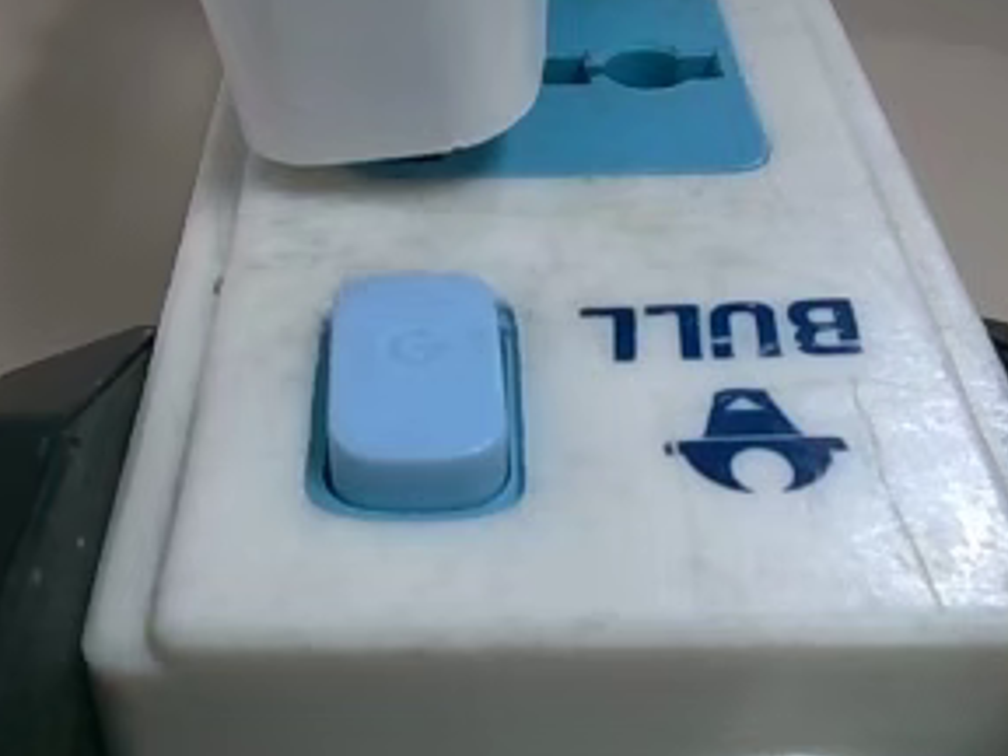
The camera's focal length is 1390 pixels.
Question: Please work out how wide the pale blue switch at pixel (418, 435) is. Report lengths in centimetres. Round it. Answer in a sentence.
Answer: The estimated width of the pale blue switch at pixel (418, 435) is 1 centimetre.

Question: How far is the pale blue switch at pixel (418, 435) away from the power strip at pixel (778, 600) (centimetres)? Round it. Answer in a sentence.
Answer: The direct distance between the pale blue switch at pixel (418, 435) and the power strip at pixel (778, 600) works out to 2 centimetres.

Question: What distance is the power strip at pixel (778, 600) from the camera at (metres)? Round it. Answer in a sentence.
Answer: Measured from the camera, the power strip at pixel (778, 600) is 0.07 metres away.

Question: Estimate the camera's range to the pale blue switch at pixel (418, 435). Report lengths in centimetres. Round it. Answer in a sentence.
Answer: The pale blue switch at pixel (418, 435) has a depth from the camera of 8 centimetres.

